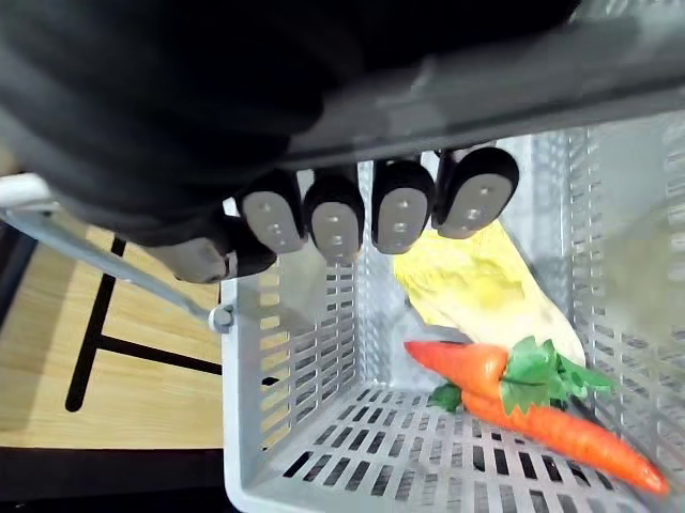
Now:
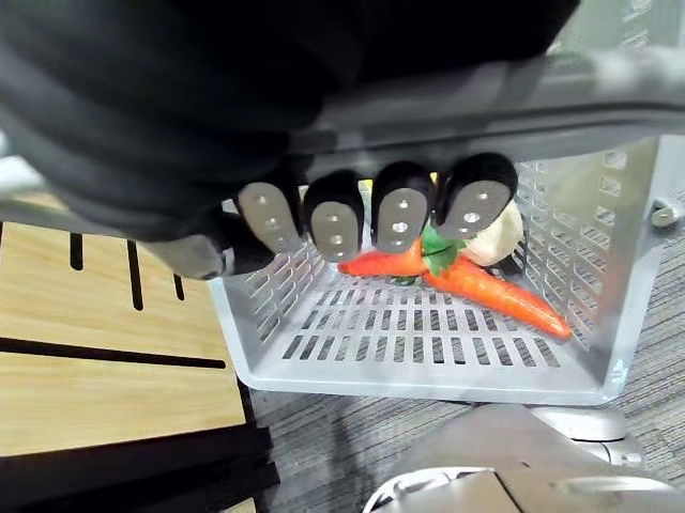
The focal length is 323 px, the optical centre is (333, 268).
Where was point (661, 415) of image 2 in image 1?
out of view
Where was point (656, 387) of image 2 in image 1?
out of view
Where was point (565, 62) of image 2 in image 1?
moved
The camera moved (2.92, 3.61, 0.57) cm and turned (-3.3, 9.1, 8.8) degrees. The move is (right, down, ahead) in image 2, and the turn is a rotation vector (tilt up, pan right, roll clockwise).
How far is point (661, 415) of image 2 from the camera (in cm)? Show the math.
In image 1: out of view, so can't triangulate
Estimated depth ≈ 55.9 cm
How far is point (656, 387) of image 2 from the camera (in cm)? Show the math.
In image 1: out of view, so can't triangulate
Estimated depth ≈ 56.5 cm
